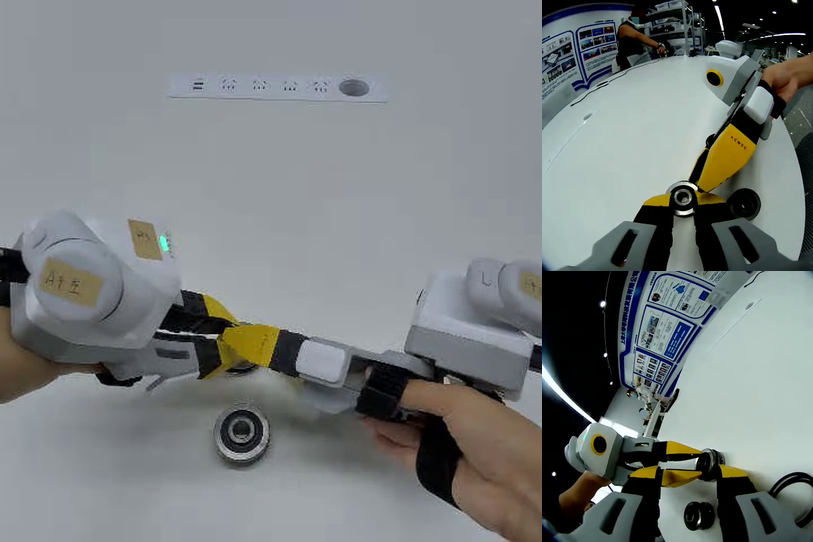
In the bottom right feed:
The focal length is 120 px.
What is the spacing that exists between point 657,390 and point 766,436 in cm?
413.9

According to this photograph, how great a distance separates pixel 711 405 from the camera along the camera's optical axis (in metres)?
0.220

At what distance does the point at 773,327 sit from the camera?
0.110 metres

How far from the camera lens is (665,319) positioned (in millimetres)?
1831

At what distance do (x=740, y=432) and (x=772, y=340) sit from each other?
0.141 m

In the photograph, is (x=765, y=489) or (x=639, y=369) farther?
(x=639, y=369)

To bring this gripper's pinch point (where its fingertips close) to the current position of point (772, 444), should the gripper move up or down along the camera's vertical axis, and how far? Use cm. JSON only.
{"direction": "up", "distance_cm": 3.4}

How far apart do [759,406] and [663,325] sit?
2.492 m

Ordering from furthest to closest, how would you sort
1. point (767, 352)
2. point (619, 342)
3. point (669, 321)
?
point (619, 342), point (669, 321), point (767, 352)

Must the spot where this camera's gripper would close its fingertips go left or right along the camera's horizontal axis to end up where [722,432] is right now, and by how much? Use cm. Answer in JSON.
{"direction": "right", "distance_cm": 4.6}

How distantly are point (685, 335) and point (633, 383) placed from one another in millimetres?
2727

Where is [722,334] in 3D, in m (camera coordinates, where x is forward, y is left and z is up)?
(0.332, -0.148, 0.248)

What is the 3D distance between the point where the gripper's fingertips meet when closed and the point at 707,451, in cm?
2.6

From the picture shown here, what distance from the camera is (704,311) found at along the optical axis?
153.7 centimetres

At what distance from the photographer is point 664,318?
5.985 feet

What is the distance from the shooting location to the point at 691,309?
1.554 metres

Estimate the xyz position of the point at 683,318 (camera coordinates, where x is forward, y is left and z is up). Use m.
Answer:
(1.751, -0.054, 1.621)

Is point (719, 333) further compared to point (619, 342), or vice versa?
point (619, 342)

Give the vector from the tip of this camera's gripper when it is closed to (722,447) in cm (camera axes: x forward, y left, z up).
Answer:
(1.8, -4.2, 1.3)

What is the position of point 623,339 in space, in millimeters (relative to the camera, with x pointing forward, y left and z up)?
(2471, 1417, 1677)

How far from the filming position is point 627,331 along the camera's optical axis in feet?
7.266

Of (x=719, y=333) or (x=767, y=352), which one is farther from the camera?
(x=719, y=333)

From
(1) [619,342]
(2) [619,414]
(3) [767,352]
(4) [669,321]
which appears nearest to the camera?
(3) [767,352]

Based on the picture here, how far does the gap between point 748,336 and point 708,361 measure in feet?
0.622

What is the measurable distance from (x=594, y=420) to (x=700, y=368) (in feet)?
13.777

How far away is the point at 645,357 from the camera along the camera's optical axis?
9.472 feet

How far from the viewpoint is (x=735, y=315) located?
0.286m
